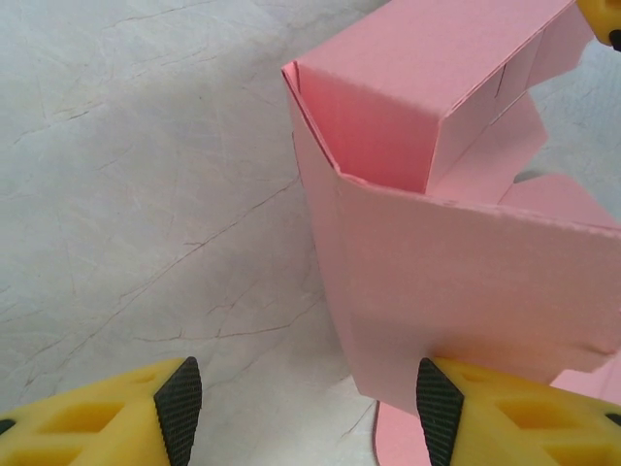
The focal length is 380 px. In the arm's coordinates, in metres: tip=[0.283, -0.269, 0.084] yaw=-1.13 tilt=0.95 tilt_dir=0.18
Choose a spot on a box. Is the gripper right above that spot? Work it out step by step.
Box: at (466, 282)
Going straight down, the gripper lands at: (250, 393)
Error right in the image ≈ 0.019 m
Error up in the image ≈ 0.014 m
Image right, in the arm's axes = (cos(yaw), sin(yaw)) = (cos(-1.13), sin(-1.13)) = (0.427, -0.904)
Image up, in the arm's axes = (-sin(yaw), cos(yaw)) = (0.904, 0.427)
Move = error right * image right + error up * image up = 0.019 * (0.427, -0.904) + 0.014 * (0.904, 0.427) = (0.021, -0.011) m
Target = tip + move = (0.283, -0.269) + (0.021, -0.011) = (0.304, -0.280) m
Length of the move = sqrt(0.021^2 + (-0.011)^2) = 0.024 m
Lined up (within 0.02 m)? 0.024 >= 0.02, so no
